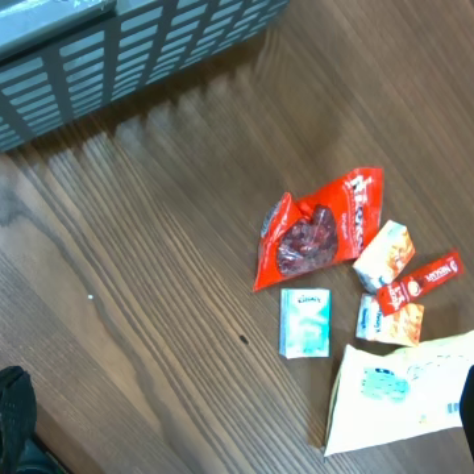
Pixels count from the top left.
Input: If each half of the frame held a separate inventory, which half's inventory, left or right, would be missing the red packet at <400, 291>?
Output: left
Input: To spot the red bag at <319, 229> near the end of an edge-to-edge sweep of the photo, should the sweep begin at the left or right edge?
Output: left
